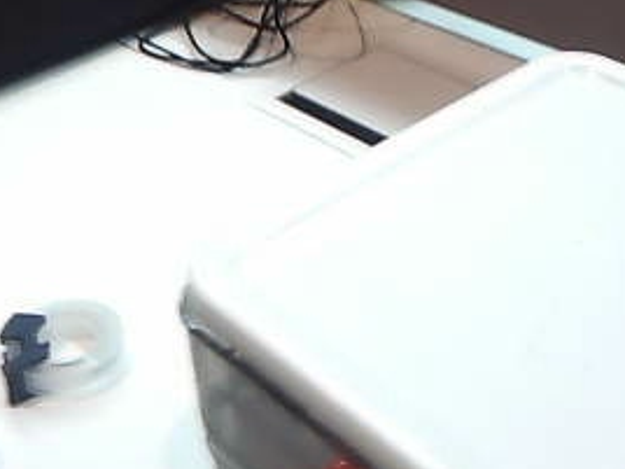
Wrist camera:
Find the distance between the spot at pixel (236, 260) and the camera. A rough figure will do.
27 cm
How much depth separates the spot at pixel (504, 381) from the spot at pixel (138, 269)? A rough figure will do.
29 cm
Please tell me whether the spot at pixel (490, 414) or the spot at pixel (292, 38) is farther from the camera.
the spot at pixel (292, 38)
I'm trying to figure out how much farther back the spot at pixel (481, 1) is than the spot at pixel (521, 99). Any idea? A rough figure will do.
33 cm
